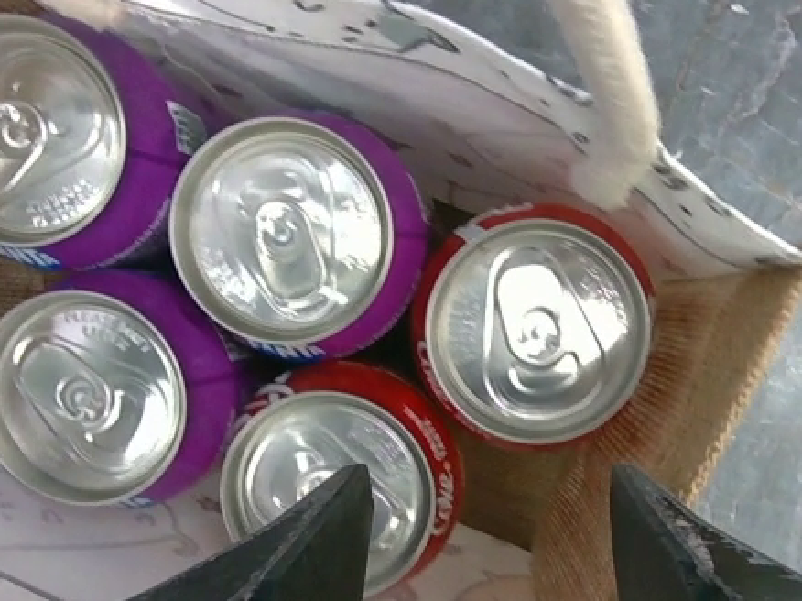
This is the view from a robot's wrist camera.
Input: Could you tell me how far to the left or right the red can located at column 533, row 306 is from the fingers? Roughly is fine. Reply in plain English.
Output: Probably 0.01 meters to the right.
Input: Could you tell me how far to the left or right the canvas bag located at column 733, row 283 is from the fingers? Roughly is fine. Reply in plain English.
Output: Probably 0.06 meters to the right.
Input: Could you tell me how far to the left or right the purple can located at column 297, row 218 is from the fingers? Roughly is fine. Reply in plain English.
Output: Probably 0.05 meters to the left.
